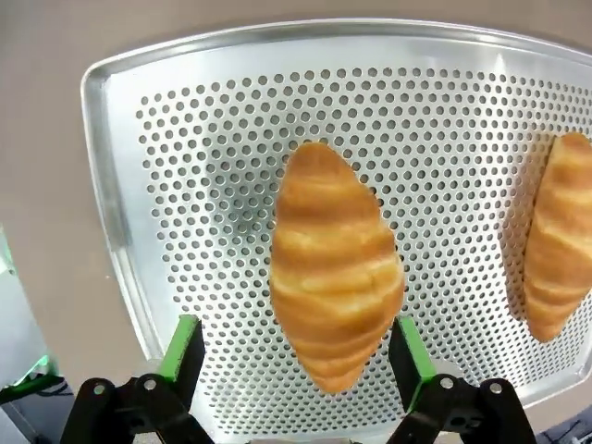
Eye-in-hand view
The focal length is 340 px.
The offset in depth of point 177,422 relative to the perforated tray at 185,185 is -10 cm.
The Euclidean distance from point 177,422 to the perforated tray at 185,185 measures 13 cm.
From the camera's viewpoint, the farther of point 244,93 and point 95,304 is point 95,304.
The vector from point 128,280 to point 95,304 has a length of 4 cm.
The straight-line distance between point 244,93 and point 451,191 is 13 cm.
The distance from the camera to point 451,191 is 18 cm.
